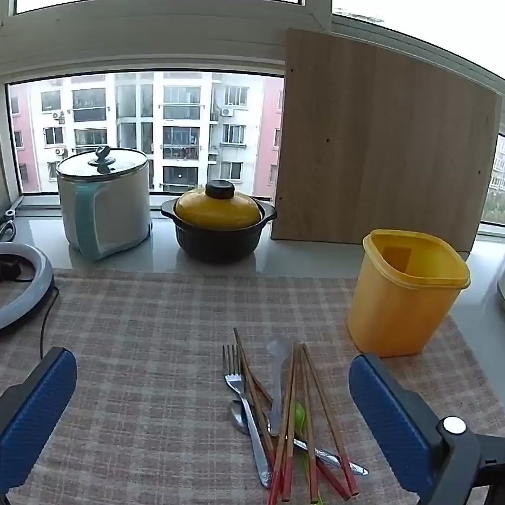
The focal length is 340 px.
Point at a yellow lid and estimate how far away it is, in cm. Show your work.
Pixel: (215, 205)
Edge pixels: (175, 205), (257, 205)
Apparent size = 257 - 175 = 82 px
Real size ≈ 14.1 cm
Distance = focal length * real size / apparent size = 340 * 14.1 / 82 = 58.5 cm
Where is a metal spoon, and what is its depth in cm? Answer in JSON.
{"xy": [329, 457], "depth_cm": 27.2}
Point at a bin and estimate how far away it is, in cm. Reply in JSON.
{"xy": [411, 279], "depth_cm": 31.3}
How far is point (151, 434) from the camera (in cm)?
30.5
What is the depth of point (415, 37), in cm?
52.2
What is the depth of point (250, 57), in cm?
52.5
